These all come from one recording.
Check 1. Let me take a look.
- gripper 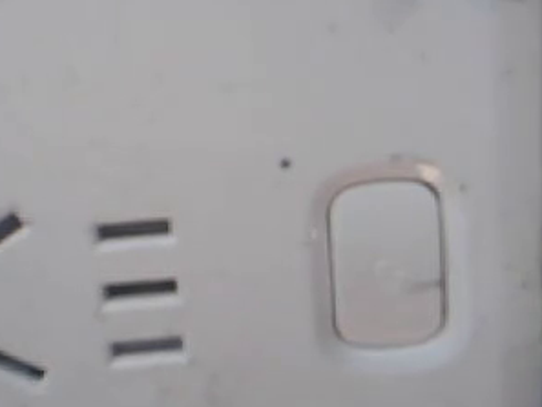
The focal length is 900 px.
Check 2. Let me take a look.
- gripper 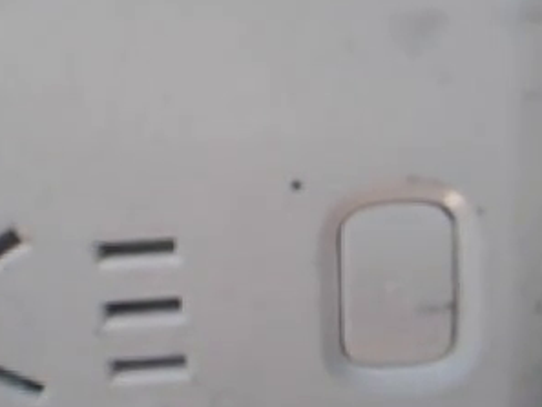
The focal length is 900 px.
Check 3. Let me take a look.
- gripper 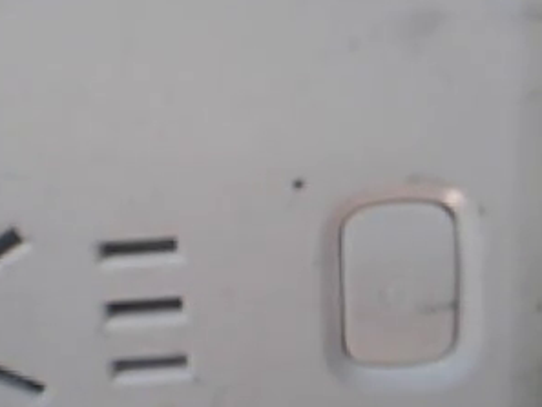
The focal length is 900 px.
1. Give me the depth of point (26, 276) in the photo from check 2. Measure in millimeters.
68 millimeters
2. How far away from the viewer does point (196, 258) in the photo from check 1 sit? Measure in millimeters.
73 millimeters
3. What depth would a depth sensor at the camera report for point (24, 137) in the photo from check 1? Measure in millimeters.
69 millimeters
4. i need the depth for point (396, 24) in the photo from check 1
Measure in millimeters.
70 millimeters
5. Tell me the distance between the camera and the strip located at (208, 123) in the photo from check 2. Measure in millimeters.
64 millimeters
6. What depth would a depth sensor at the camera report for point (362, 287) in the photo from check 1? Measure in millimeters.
76 millimeters
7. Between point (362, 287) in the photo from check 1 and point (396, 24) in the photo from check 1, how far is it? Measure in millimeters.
22 millimeters
